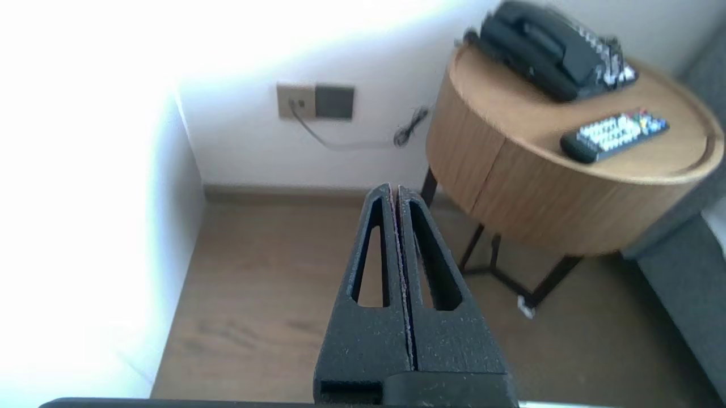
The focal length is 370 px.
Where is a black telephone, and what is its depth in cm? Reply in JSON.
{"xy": [570, 61], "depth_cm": 52.1}
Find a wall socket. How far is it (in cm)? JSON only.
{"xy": [298, 92], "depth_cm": 85.8}
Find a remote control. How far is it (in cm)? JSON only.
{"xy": [608, 136], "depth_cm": 46.1}
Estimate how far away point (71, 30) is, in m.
0.503
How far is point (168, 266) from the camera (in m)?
0.846
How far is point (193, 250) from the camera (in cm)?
100.7
